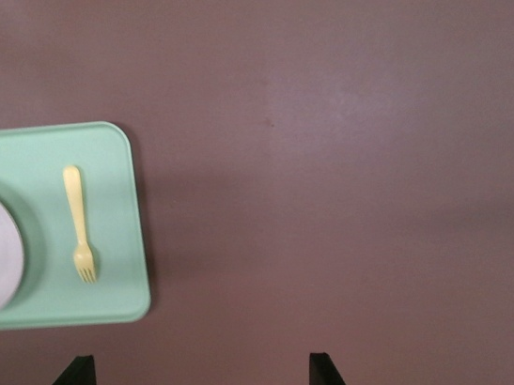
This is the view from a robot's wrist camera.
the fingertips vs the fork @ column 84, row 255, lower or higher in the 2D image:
Lower
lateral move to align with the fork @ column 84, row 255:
Left: 0.18m
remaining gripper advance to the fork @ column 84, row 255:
0.32m
